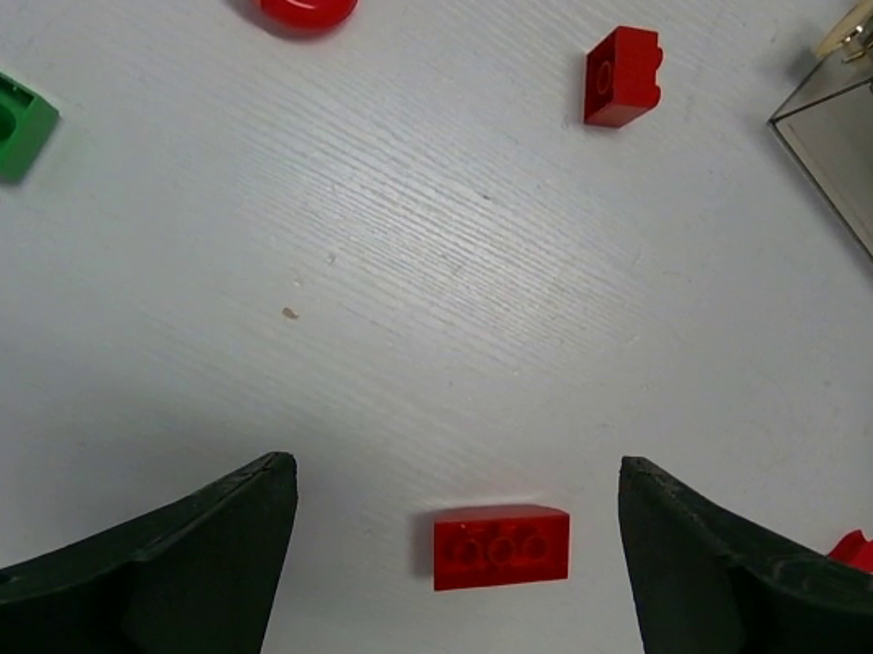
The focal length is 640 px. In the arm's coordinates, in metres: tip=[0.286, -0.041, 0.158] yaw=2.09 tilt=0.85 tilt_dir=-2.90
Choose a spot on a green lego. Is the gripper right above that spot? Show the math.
Green lego: pixel (12, 121)
Where the gripper would land: (370, 409)
Offset right in the image ≈ -0.131 m
Offset up in the image ≈ 0.111 m
Image right, in the arm's axes = (cos(yaw), sin(yaw)) = (cos(2.09), sin(2.09)) = (-0.496, 0.868)
Image up, in the arm's axes = (-sin(yaw), cos(yaw)) = (-0.868, -0.496)
Move = offset right * image right + offset up * image up = -0.131 * (-0.496, 0.868) + 0.111 * (-0.868, -0.496) = (-0.031, -0.169) m
Target = tip + move = (0.286, -0.041) + (-0.031, -0.169) = (0.255, -0.210) m
Length of the move = sqrt((-0.031)^2 + (-0.169)^2) = 0.172 m
Lined up (within 0.02 m)? 0.172 >= 0.02, so no
